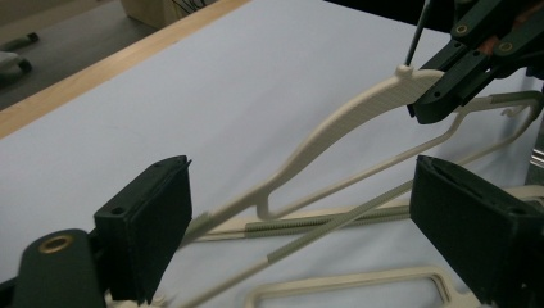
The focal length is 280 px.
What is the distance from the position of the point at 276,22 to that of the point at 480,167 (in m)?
0.381

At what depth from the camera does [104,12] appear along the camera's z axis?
74.74 inches

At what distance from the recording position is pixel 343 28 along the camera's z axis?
465 mm

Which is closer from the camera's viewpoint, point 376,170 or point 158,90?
point 376,170

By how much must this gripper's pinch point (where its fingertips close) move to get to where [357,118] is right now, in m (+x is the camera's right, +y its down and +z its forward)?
(0.032, -0.025, 0.021)

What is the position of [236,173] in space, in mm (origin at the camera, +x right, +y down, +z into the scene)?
(-37, 20, 289)

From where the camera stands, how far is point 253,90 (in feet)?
1.227

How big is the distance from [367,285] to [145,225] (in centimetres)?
20.1

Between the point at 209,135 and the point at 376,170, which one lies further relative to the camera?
the point at 209,135

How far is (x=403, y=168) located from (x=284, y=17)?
0.357 meters

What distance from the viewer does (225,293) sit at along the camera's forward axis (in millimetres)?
217

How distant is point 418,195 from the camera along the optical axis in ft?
0.297

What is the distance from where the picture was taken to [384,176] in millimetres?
281

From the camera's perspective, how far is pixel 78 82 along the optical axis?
43.0cm

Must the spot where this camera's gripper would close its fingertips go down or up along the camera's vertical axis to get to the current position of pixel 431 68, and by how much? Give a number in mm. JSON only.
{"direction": "up", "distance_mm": 53}

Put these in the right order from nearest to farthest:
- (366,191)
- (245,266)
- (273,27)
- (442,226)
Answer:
(442,226) < (245,266) < (366,191) < (273,27)

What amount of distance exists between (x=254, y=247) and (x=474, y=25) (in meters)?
0.214

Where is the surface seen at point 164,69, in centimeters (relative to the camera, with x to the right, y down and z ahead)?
(-15.9, -12.4, 41.0)

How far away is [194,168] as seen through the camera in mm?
294

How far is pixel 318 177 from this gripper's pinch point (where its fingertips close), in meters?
0.173

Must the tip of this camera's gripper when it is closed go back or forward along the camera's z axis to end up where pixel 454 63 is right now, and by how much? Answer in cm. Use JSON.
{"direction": "forward", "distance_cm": 3.4}

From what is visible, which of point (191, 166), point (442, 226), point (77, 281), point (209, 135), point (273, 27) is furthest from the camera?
point (273, 27)

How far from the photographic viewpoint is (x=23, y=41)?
166.7 centimetres

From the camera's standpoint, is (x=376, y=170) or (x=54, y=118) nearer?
(x=376, y=170)

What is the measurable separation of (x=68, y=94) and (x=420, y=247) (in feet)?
1.623

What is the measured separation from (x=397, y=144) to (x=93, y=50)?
1.832 meters

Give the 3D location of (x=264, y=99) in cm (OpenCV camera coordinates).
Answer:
(-0.9, -7.1, 36.1)
